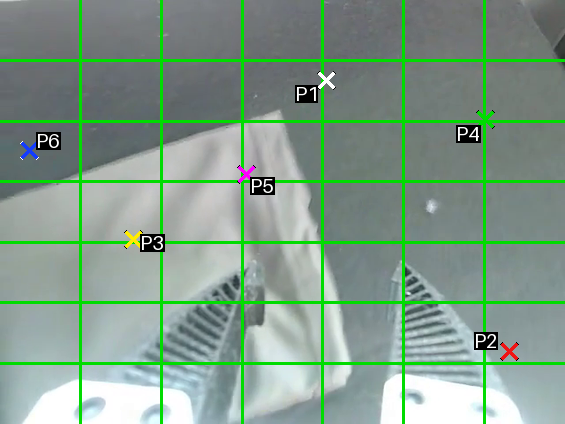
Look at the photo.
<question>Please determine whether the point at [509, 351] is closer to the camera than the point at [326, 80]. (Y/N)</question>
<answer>Y</answer>
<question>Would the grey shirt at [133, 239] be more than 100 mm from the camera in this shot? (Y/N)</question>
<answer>Y</answer>
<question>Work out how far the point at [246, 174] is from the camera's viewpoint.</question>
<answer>About 267 mm</answer>
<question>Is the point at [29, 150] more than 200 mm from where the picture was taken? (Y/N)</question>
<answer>Y</answer>
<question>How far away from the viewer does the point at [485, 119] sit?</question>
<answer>About 310 mm</answer>
